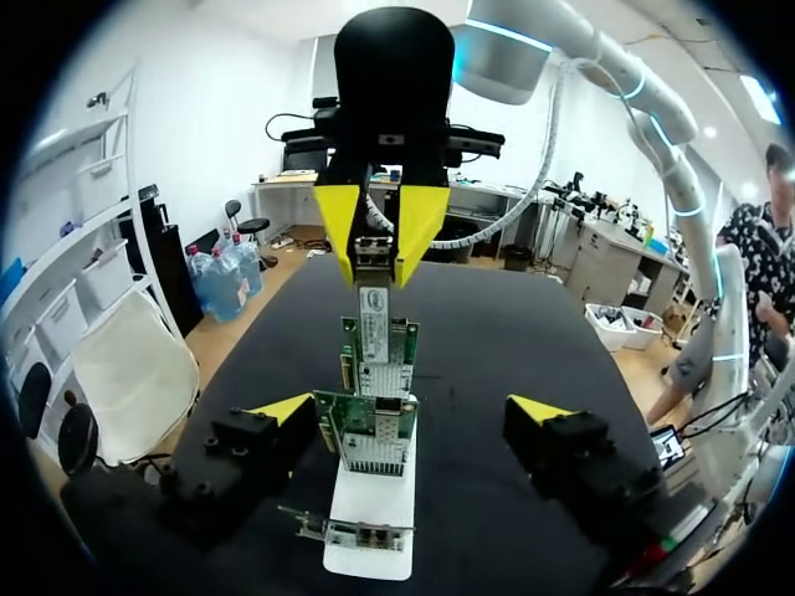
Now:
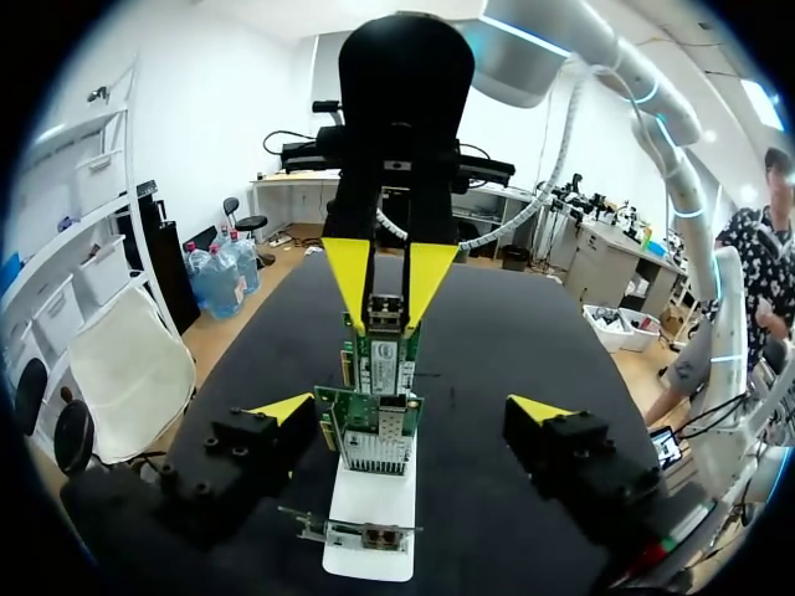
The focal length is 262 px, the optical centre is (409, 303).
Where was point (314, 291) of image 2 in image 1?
[315, 293]
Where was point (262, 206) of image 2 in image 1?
[264, 209]
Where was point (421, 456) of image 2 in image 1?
[420, 457]
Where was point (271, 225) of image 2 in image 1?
[273, 227]
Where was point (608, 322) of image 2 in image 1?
[610, 320]
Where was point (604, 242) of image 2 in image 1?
[606, 241]
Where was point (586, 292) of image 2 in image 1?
[589, 291]
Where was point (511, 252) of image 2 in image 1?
[513, 252]
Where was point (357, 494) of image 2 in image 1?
[356, 495]
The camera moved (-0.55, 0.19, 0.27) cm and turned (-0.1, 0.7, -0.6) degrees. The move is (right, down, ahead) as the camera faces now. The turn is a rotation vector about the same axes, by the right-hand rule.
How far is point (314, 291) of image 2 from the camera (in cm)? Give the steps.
Match in image 1: (315, 293)
Lens distortion: small
With the camera's turn undone = (315, 293) rotated by (0.1, -0.7, 0.6) degrees = (311, 291)
Parallax in x = 311 - 314 = -3 px, too small to triangulate
Depth: about 49.7 cm
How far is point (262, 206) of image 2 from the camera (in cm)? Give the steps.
Match in image 1: (264, 209)
Lens distortion: too large to triangulate
Depth: about 246.2 cm
